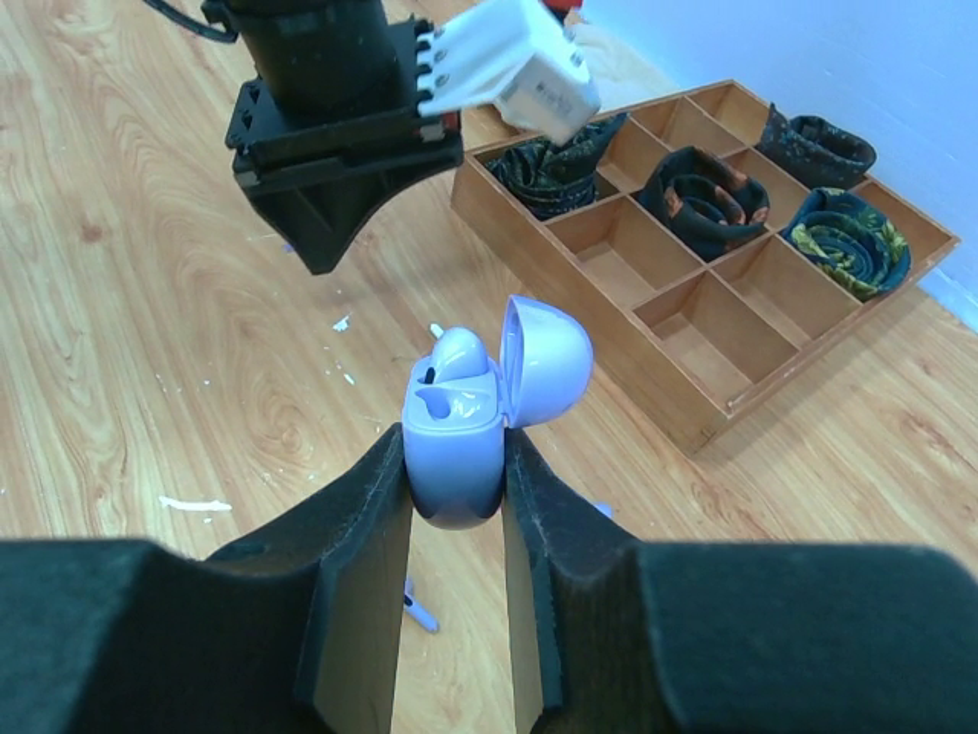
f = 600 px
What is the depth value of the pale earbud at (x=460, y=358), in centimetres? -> 13 centimetres or so.
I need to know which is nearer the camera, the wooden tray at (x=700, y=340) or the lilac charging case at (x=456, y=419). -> Pretty sure it's the lilac charging case.
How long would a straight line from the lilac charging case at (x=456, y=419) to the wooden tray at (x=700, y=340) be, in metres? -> Approximately 0.35 metres.
